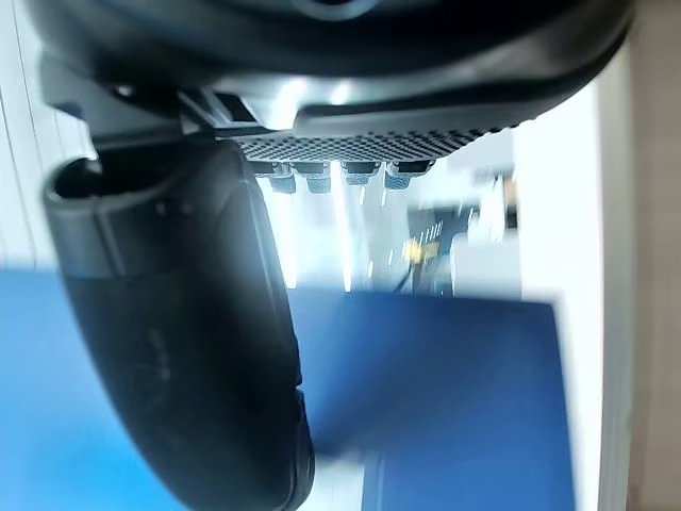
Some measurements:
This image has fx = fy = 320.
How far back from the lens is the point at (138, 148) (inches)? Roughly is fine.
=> Approx. 2 inches.
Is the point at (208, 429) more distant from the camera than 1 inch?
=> Yes.
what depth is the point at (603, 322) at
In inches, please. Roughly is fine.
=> Approx. 7 inches.
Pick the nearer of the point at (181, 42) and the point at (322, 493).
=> The point at (181, 42).
